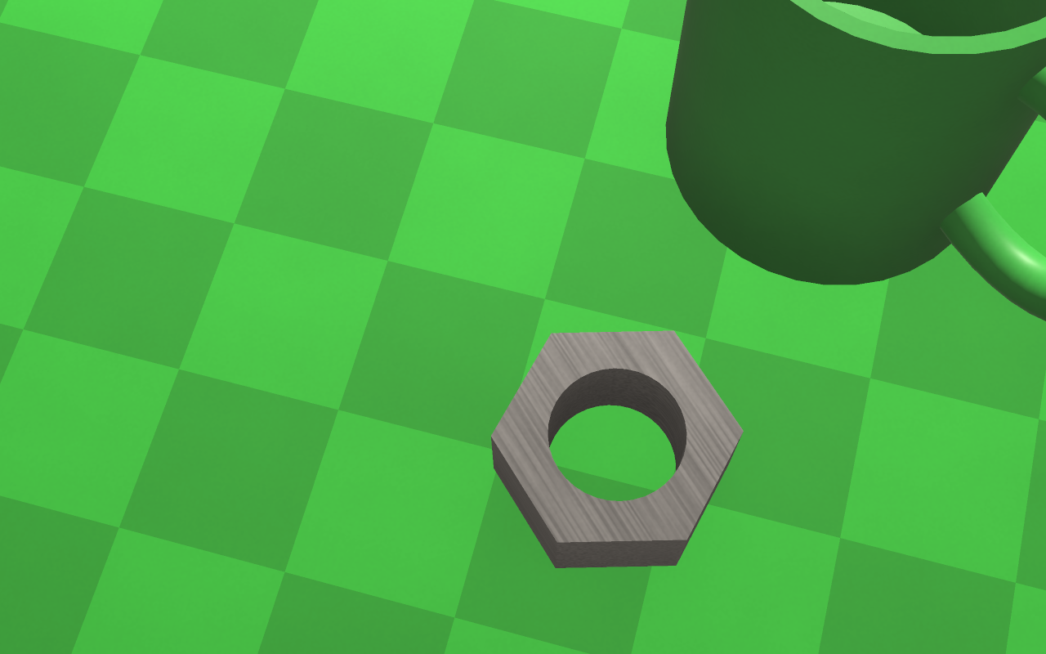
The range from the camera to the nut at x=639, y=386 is 10.4 in.
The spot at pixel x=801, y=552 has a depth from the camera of 10.5 in.
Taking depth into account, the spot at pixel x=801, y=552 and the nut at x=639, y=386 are 1.7 in apart.
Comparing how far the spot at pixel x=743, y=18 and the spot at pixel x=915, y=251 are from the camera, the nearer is the spot at pixel x=743, y=18.
